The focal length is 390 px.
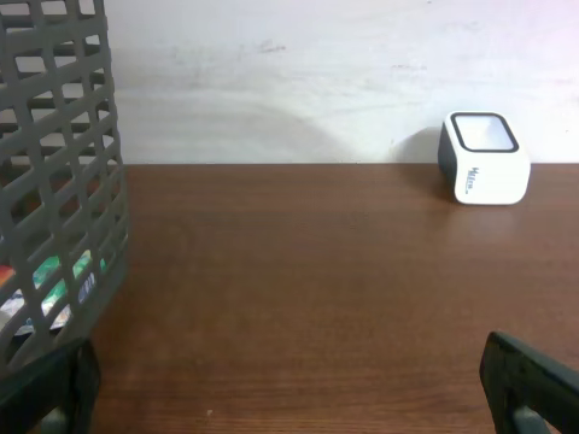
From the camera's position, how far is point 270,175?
0.592 m

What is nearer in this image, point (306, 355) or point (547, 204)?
point (306, 355)

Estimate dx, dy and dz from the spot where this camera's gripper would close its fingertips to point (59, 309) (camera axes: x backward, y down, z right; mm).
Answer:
(-149, 24, -144)

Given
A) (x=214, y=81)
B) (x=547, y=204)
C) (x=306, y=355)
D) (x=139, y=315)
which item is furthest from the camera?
(x=214, y=81)

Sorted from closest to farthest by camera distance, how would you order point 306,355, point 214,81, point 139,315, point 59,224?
point 59,224, point 306,355, point 139,315, point 214,81

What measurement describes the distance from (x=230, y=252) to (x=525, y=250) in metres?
0.317

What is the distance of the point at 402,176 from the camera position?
0.581m

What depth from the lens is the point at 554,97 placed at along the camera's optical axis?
1.861ft

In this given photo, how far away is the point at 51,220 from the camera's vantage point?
227mm

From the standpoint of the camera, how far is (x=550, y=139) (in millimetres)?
601

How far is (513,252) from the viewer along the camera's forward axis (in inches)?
16.31

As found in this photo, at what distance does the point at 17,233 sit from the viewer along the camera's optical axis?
0.645ft

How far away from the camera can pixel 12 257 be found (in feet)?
0.640

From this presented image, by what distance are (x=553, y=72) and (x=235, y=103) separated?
46.0 cm

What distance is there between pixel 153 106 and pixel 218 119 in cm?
10.0

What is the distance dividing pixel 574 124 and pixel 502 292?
15.35 inches

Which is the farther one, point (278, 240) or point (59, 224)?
point (278, 240)

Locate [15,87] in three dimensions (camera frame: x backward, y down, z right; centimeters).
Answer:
(-18.7, -6.2, -13.1)

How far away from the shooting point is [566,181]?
1.837 ft

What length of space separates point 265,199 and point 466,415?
0.345 meters

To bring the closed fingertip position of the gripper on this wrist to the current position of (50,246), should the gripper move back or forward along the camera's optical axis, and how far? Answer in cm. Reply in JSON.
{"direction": "forward", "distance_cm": 13.2}

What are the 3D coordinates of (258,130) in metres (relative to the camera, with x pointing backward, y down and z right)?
(-0.611, -0.134, -0.048)

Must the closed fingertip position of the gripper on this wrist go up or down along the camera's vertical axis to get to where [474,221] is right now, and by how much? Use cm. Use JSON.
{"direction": "up", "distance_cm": 2.9}

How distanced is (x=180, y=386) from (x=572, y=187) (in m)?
0.566

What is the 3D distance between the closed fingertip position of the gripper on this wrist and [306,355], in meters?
0.219

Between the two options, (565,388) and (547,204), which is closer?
(565,388)

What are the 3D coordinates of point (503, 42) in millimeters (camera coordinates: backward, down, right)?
(-532, -240, 295)
